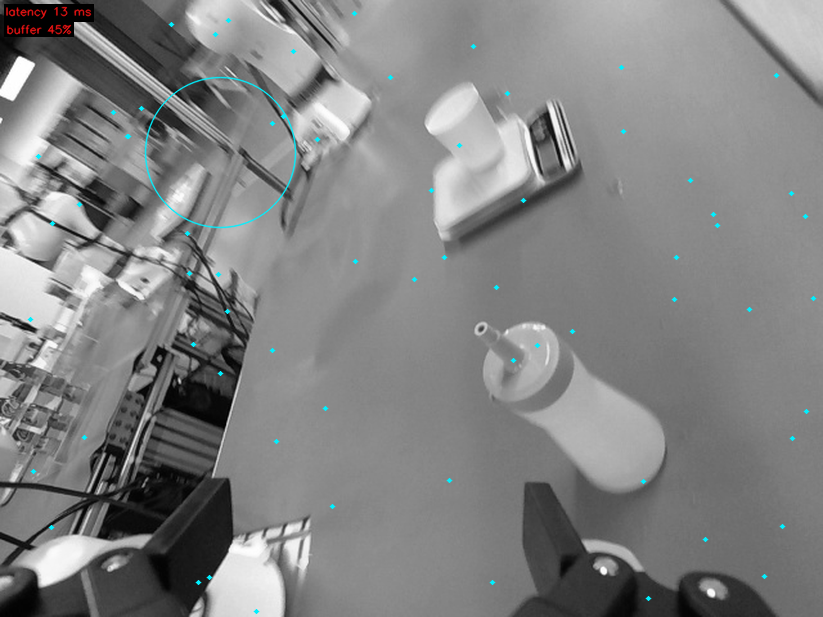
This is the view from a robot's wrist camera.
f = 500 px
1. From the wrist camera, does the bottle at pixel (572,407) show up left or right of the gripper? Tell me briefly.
Right, judging by the image.
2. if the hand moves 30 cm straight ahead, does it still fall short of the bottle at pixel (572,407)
no
